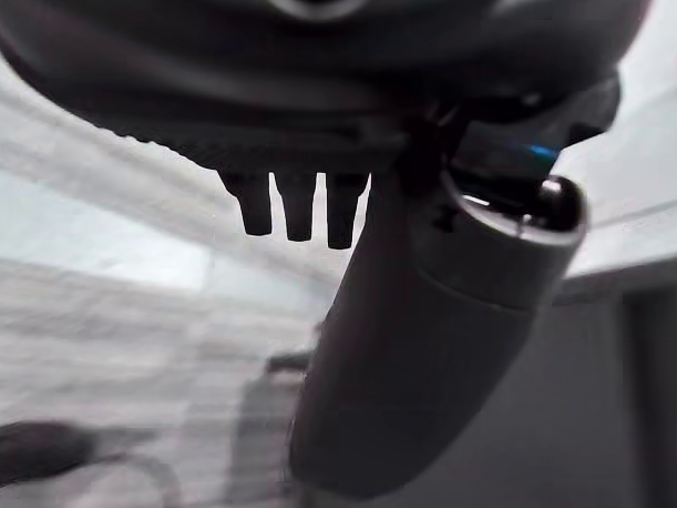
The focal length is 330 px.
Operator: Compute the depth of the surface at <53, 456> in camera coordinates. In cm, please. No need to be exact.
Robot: Somewhere near 47 cm.
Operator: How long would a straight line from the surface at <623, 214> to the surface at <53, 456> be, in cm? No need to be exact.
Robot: About 104 cm, straight-line.
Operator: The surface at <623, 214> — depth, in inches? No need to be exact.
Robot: That's 25 in.
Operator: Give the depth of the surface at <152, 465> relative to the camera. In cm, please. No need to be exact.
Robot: The camera is 54 cm from the surface at <152, 465>.
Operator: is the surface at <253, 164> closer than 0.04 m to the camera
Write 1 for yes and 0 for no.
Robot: 0
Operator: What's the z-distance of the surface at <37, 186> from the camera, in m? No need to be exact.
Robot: The camera is 0.56 m from the surface at <37, 186>.
